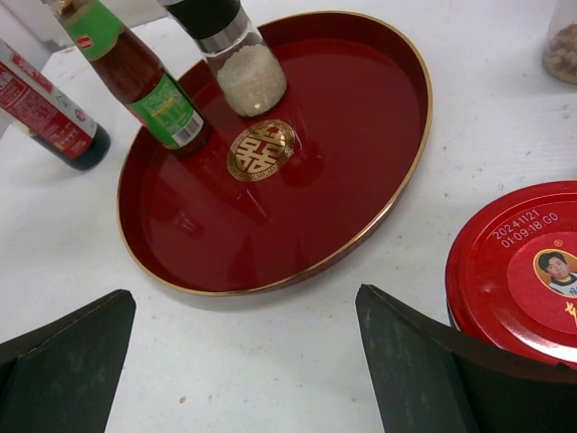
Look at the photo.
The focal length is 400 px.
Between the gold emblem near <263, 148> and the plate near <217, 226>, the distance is 3 inches.
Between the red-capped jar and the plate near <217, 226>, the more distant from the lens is the plate.
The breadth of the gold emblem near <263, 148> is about 3 inches.
